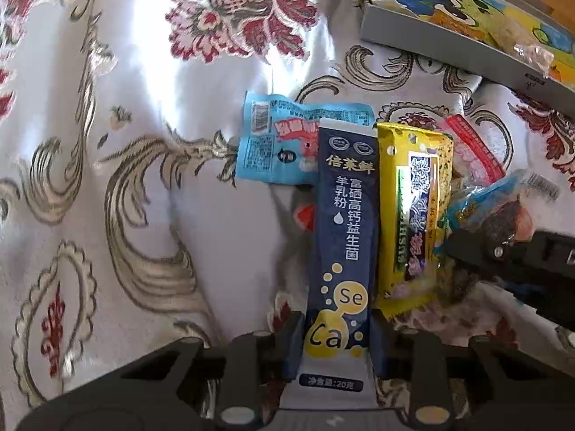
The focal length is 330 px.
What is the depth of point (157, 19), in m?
0.159
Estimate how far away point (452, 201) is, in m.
0.203
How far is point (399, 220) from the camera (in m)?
0.175
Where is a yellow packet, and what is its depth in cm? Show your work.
Pixel: (416, 157)
Edge pixels: (412, 307), (415, 127)
Apparent span = sqrt((415 - 412)^2 + (307 - 127)^2) = 180 px
True span: about 10.3 cm
Depth = focal length * true span / apparent span = 330 * 10.3 / 180 = 18.9 cm
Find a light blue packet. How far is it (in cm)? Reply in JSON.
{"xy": [279, 139], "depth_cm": 19.4}
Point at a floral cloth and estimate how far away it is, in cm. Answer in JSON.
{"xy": [123, 47], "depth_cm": 13.5}
